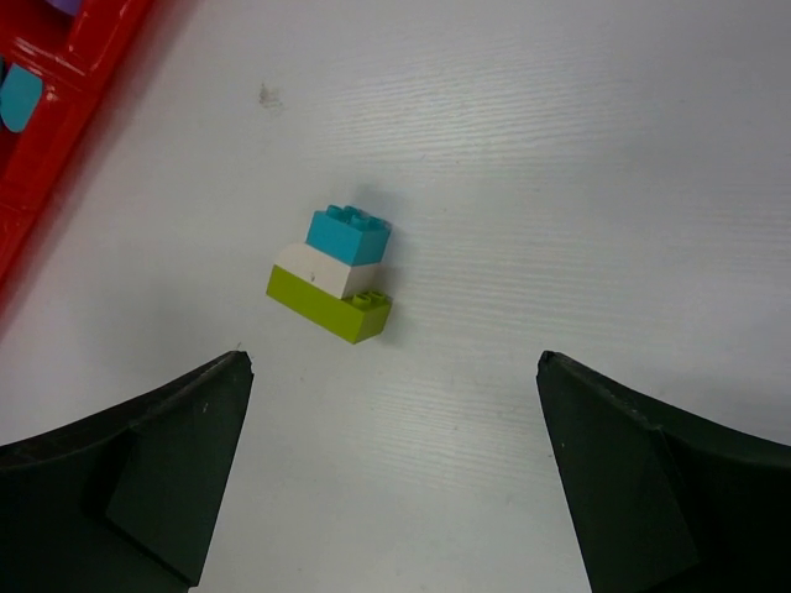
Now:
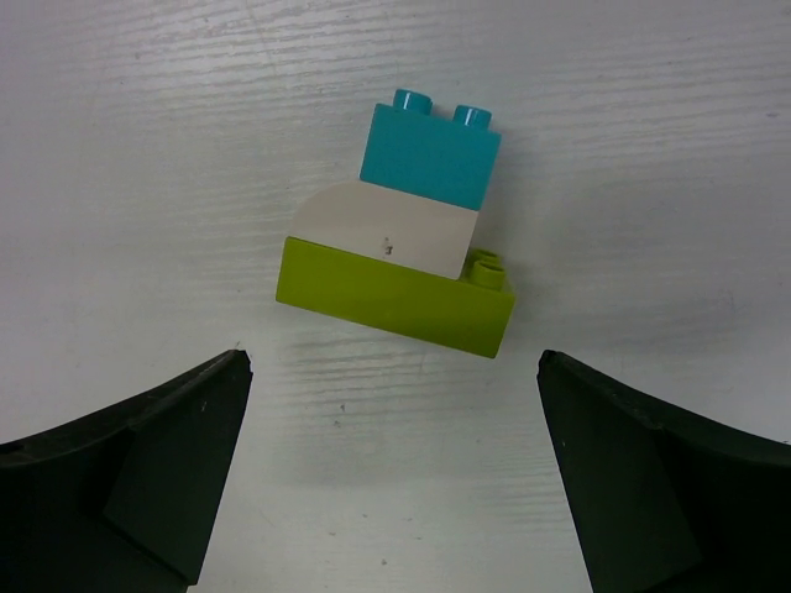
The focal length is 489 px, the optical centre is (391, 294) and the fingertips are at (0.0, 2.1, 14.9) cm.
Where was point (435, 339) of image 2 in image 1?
[330, 329]
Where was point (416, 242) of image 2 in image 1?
[325, 277]
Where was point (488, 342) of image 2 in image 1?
[351, 336]
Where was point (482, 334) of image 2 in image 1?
[349, 331]
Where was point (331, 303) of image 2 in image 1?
[287, 300]
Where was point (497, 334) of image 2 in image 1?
[355, 332]
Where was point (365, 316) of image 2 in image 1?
[300, 310]
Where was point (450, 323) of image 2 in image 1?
[335, 321]
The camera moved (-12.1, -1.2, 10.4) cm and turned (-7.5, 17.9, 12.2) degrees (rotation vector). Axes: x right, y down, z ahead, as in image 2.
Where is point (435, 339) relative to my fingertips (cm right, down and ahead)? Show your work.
Match in image 1: (330, 329)
Lens distortion: small
With the camera's turn undone = (330, 329) rotated by (7.5, -17.9, -12.2) degrees = (167, 296)
Disparity in x = 167 − 435 = -268 px
Pixels from centre = 167 − 391 = -224 px
Depth = (focal length × move right − pixels from centre × move ahead) / disparity = (489 × (-12.1) − (-224) × 10.4) / (-268) = (-5916.9 − (-2329.6)) / (-268) = -3587.3 / (-268) = 13.4 cm
Right of the camera = (x − centre x) × depth / focal length = (435 − 391) × 13.4 / 489 = 1.2 cm
Down from the camera = (y − centre y) × depth / focal length = (339 − 294) × 13.4 / 489 = 1.2 cm
Offset = (right, down, depth) − fingertips = (1.2, 1.2, 13.4) − (0.0, 2.1, 14.9) = (1.2, -0.9, -1.5) cm
Between the fingers? maybe
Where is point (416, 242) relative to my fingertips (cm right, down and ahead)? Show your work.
Match in image 1: (325, 277)
Lens distortion: small
With the camera's turn undone = (325, 277) rotated by (7.5, -17.9, -12.2) degrees = (146, 241)
Disparity in x = 146 − 416 = -270 px
Pixels from centre = 146 − 391 = -245 px
Depth = (focal length × move right − pixels from centre × move ahead) / disparity = (489 × (-12.1) − (-245) × 10.4) / (-270) = (-5916.9 − (-2548)) / (-270) = -3368.9 / (-270) = 12.5 cm
Right of the camera = (x − centre x) × depth / focal length = (416 − 391) × 12.5 / 489 = 0.6 cm
Down from the camera = (y − centre y) × depth / focal length = (242 − 294) × 12.5 / 489 = -1.3 cm
Offset = (right, down, depth) − fingertips = (0.6, -1.3, 12.5) − (0.0, 2.1, 14.9) = (0.6, -3.4, -2.4) cm
Between the fingers? no
